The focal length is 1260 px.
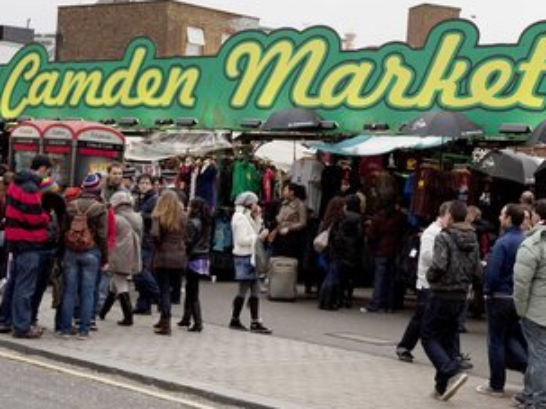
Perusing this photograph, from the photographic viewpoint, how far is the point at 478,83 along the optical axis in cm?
1913

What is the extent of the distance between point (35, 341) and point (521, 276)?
5467mm

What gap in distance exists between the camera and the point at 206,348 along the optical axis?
1371 cm

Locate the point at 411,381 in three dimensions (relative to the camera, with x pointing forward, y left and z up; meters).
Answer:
(12.32, -1.37, -1.75)

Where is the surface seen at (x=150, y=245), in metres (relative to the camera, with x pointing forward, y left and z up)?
(15.50, 1.48, -0.51)

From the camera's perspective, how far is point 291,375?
12096 mm

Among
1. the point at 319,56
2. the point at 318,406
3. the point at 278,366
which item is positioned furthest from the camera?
the point at 319,56

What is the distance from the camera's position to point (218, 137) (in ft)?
74.8

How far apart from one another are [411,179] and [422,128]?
4.77 ft

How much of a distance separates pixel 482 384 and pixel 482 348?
9.65 ft

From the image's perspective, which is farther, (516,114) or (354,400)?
(516,114)

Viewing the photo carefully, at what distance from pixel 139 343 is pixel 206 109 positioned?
11.2m

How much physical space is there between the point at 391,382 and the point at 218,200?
1058 centimetres

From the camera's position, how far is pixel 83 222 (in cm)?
1383

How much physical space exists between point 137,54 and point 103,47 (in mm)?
26681

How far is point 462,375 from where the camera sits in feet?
36.2

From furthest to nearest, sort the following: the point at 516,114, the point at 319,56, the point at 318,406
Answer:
the point at 319,56, the point at 516,114, the point at 318,406

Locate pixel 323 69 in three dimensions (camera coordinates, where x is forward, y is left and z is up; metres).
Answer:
(21.76, -0.88, 2.33)

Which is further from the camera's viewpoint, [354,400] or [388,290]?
[388,290]

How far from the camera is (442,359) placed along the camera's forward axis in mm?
11342

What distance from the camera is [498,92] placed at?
61.7ft

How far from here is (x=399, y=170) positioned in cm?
2037

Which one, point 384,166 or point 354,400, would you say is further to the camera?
point 384,166
